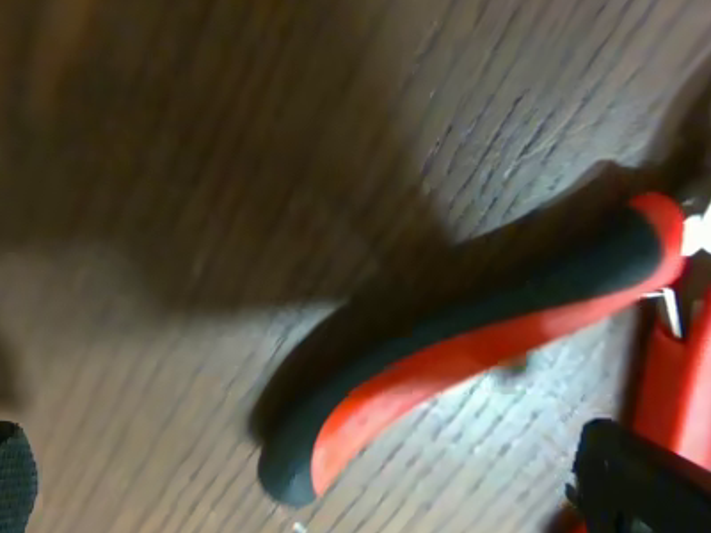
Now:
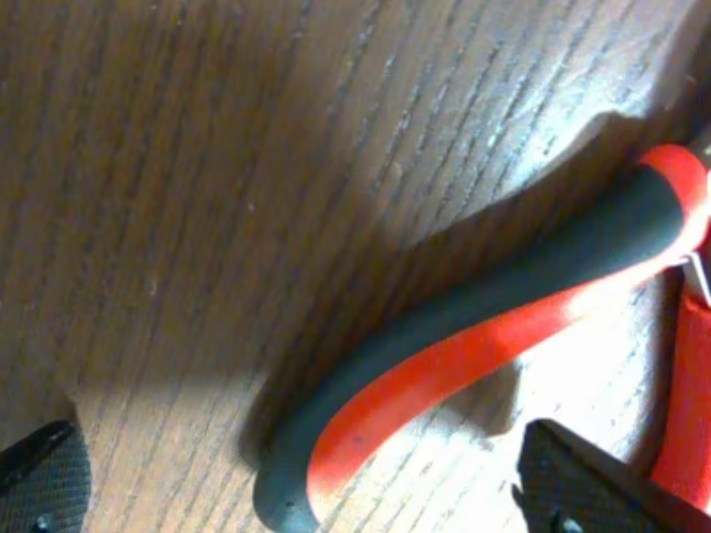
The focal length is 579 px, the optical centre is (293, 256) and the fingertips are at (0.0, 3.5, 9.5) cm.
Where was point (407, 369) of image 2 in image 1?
[414, 362]
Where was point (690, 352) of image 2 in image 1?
[656, 377]
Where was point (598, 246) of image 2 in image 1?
[589, 271]
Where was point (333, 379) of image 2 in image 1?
[342, 370]
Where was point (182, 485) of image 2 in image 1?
[189, 455]
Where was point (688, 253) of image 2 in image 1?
[663, 287]
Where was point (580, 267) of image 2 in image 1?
[573, 287]
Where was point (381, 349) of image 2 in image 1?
[391, 344]
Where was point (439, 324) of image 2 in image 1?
[447, 325]
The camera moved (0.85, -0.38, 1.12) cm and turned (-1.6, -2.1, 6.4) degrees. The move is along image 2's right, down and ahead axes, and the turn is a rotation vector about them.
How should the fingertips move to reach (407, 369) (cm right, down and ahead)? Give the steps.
In image 1: (414, 362)
Lens distortion: small
With the camera's turn undone = (414, 362) rotated by (1.6, 2.1, -6.4) degrees = (446, 331)
Disparity in x = 446 - 407 = 39 px
Pixels from centre = 446 - 293 = 153 px
Depth = (focal length · move right - pixels from centre · move ahead) / disparity = (579 · 0.85 - 153 · 1.12) / 39 = (492.15 - 171.36) / 39 = 320.79 / 39 = 8.2 cm
Right of the camera = (x - centre x) · depth / focal length = (407 - 293) · 8.2 / 579 = 1.6 cm
Down from the camera = (y - centre y) · depth / focal length = (369 - 256) · 8.2 / 579 = 1.6 cm
From the fingertips = (right, down, depth) - fingertips = (1.6, 1.6, 8.2) - (0.0, 3.5, 9.5) = (1.6, -1.9, -1.3) cm
Would the fingertips close on that exact spot? no
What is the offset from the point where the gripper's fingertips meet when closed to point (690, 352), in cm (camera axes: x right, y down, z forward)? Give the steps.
In image 1: (656, 377)
Lens distortion: small
With the camera's turn undone = (656, 377) rotated by (1.6, 2.1, -6.4) degrees = (695, 320)
Disparity in y = 320 - 352 = -32 px
Pixels from centre = 320 - 256 = 64 px
Depth = (focal length · move down - pixels from centre · move ahead) / disparity = (579 · (-0.38) - 64 · 1.12) / (-32) = (-220.02 - 71.68) / (-32) = -291.7 / (-32) = 9.1 cm
Right of the camera = (x - centre x) · depth / focal length = (690 - 293) · 9.1 / 579 = 6.2 cm
Down from the camera = (y - centre y) · depth / focal length = (352 - 256) · 9.1 / 579 = 1.5 cm
From the fingertips = (right, down, depth) - fingertips = (6.2, 1.5, 9.1) - (0.0, 3.5, 9.5) = (6.2, -2.0, -0.4) cm
Would the fingertips close on that exact spot? no
